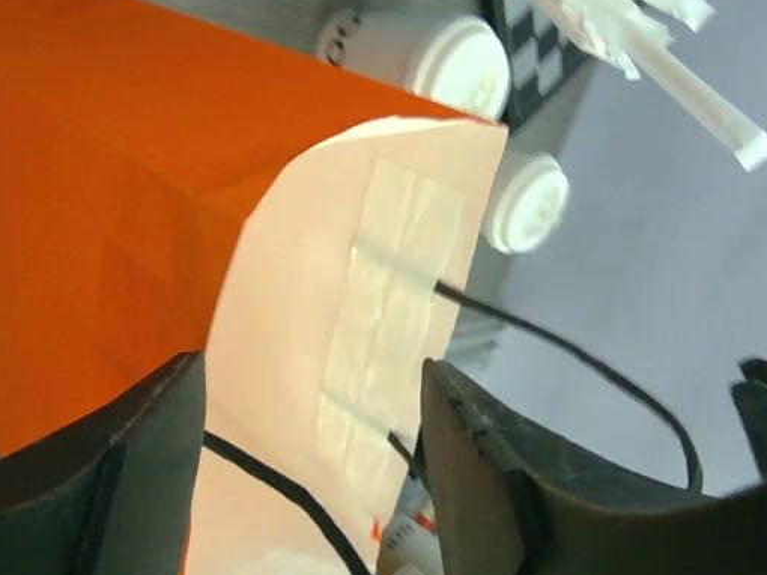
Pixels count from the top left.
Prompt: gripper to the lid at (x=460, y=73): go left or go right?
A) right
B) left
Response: A)

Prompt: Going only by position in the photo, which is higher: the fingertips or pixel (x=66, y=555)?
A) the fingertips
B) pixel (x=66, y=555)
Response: A)

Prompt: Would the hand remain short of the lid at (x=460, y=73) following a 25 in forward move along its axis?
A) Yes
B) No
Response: B)

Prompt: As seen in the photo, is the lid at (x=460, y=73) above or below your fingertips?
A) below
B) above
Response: B)

